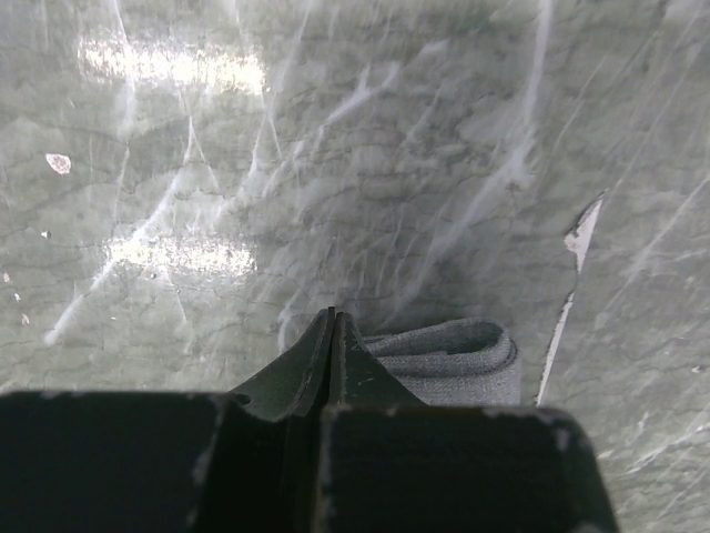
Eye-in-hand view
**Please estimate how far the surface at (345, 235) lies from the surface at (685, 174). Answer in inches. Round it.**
5 inches.

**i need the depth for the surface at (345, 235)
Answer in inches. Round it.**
6 inches.

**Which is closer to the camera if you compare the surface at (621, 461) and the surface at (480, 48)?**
The surface at (480, 48).

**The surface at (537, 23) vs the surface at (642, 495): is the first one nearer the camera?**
Yes.

